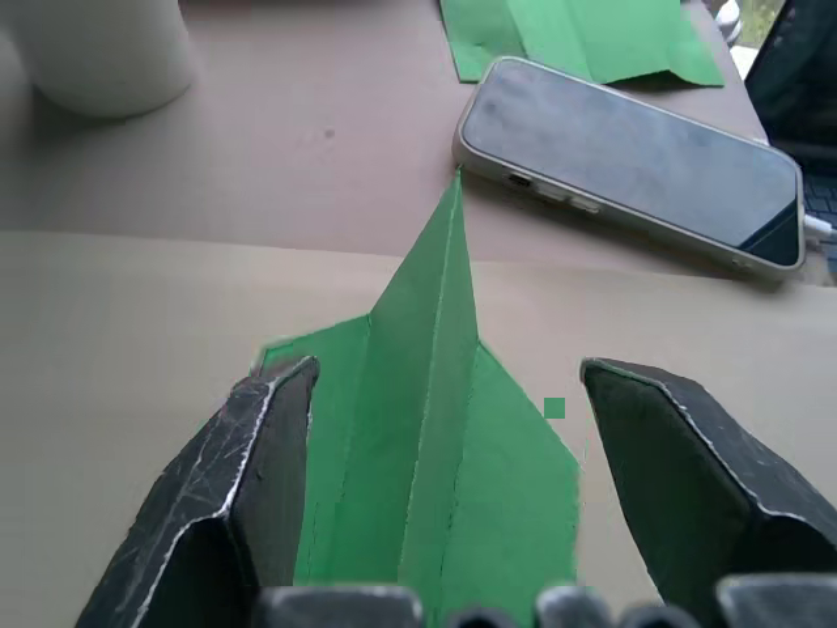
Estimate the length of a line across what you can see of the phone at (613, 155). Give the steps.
Real size ≈ 15.0 cm
Opposite edges: (469, 103), (802, 225)
Size in the image = sqrt((802 - 469)^2 + (225 - 103)^2) = 355 px
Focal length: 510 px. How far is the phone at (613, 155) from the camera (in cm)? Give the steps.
Distance from the camera = focal length * real size / size in the image = 510 * 15.0 / 355 = 21.5 cm
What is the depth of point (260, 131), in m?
0.205
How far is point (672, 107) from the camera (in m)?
0.256
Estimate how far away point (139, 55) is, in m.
0.189
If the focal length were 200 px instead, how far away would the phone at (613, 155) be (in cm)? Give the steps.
Distance from the camera = focal length * real size / size in the image = 200 * 15.0 / 355 = 8.5 cm
